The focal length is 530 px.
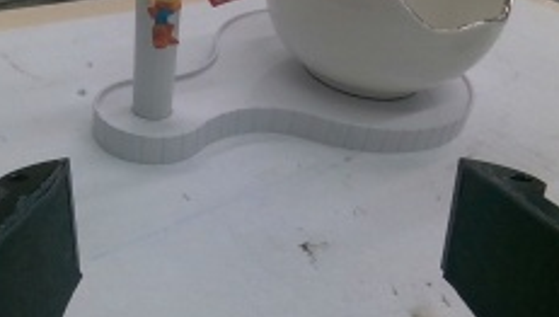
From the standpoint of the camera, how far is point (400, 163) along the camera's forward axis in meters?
0.296

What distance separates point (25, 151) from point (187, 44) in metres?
0.135

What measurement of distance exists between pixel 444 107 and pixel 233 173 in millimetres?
146

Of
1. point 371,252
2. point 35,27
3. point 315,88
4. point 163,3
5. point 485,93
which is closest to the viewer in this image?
point 163,3

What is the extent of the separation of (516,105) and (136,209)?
0.289m

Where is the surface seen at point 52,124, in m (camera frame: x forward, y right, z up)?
(0.257, -0.116, 0.017)

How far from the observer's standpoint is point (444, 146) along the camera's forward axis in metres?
0.320

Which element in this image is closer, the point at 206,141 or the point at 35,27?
the point at 206,141

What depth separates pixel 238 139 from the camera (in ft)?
0.922

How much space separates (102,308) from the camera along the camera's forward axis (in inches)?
6.98

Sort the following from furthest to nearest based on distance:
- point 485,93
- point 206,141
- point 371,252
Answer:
point 485,93
point 206,141
point 371,252

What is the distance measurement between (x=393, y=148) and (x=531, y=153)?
3.75 inches

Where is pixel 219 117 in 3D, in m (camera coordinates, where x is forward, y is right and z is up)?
(0.270, -0.032, 0.021)

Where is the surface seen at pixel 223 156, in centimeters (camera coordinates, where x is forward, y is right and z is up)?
(26.6, -2.9, 0.1)

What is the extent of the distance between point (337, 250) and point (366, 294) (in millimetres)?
24

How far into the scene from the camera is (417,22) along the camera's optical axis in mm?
261

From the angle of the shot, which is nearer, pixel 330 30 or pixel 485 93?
pixel 330 30

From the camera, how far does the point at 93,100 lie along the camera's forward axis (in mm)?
283

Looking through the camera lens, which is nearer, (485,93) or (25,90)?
(25,90)

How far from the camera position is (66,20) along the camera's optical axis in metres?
0.361

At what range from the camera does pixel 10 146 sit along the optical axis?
23.7 centimetres

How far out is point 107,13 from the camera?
385 millimetres

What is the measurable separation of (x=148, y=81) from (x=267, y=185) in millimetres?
75
